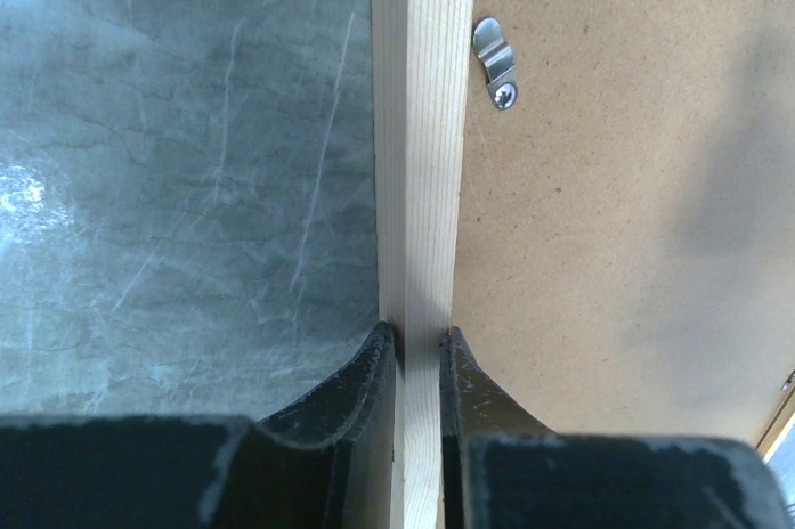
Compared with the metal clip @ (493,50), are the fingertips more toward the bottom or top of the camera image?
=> Bottom.
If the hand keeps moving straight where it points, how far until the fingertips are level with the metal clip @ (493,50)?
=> 3.4 cm.
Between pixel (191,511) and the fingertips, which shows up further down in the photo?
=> Pixel (191,511).
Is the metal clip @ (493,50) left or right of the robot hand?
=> Right.
